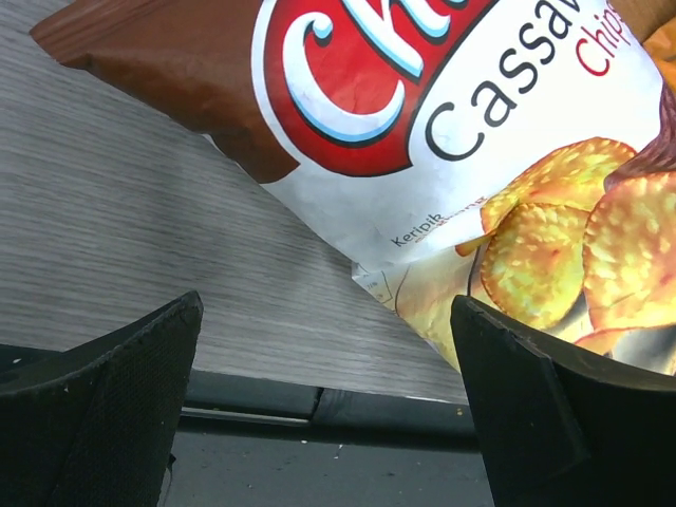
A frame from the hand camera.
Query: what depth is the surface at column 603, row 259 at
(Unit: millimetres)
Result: 145
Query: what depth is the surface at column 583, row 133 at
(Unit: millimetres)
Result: 125
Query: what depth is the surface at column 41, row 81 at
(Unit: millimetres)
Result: 149
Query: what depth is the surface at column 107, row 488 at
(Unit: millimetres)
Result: 86
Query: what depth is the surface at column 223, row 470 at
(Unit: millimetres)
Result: 201
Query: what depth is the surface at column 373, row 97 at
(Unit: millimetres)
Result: 113
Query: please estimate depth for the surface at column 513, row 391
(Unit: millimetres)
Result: 101
